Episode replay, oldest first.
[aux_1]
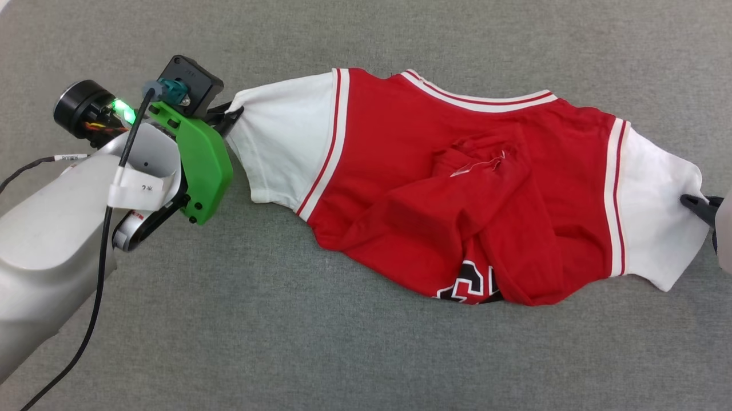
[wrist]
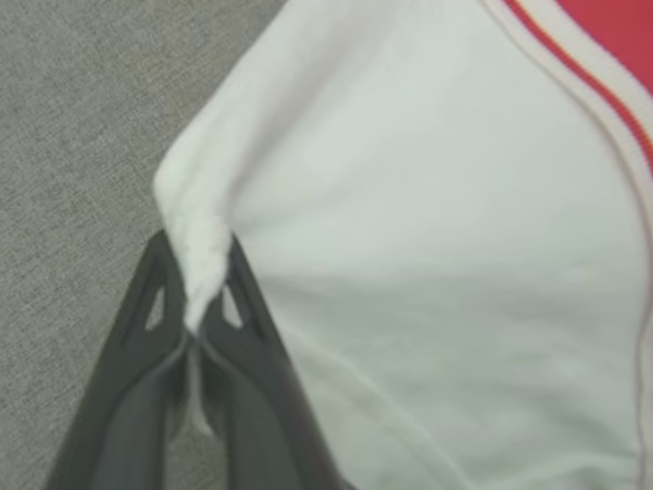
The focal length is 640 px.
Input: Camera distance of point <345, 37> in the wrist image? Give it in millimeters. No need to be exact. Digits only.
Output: 132
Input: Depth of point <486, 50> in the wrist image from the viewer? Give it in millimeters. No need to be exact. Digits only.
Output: 144
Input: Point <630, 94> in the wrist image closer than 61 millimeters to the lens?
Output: Nope.
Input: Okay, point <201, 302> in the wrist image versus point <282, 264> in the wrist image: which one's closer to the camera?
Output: point <201, 302> in the wrist image
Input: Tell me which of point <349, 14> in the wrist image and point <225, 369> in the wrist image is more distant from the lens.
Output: point <349, 14> in the wrist image
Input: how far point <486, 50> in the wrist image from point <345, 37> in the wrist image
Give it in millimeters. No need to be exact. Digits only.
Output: 31
